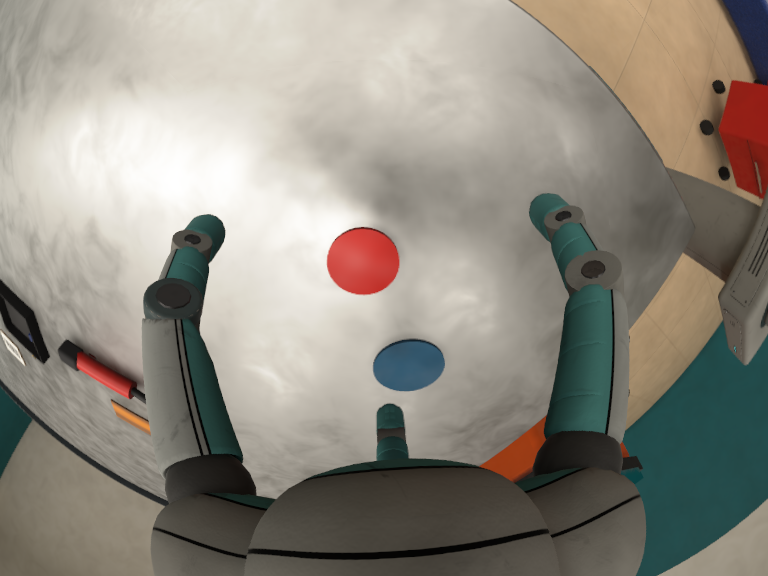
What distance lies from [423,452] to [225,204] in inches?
15.49

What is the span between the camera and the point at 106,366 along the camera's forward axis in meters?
0.27

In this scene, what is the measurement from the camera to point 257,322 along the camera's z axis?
24.3 cm

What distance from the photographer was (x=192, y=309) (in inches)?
3.14

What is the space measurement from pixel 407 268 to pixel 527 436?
467 mm

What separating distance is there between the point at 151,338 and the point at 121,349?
1.108 ft

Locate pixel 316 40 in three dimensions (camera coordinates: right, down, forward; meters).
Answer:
(-0.043, -0.158, 0.135)

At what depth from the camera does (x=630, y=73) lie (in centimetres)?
67.2

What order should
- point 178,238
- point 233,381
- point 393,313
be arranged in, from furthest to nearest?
1. point 233,381
2. point 393,313
3. point 178,238

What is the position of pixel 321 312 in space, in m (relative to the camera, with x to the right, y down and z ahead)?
(-0.052, 0.021, 0.240)

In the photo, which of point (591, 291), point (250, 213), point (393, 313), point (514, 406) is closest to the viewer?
point (591, 291)

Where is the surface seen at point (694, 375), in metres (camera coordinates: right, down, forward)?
(3.294, 0.928, 1.708)

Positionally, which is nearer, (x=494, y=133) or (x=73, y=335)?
(x=494, y=133)

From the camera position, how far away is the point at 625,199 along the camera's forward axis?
0.635ft

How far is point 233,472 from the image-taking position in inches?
1.97

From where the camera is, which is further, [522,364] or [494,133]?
[522,364]

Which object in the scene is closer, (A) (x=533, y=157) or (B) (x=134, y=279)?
(A) (x=533, y=157)

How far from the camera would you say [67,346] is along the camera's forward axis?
0.23 metres

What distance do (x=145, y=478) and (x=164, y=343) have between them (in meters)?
0.99

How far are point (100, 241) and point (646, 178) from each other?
1.751 ft

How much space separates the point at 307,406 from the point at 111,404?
411mm

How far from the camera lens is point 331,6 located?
0.12 metres

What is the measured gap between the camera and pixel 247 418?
1.050 ft
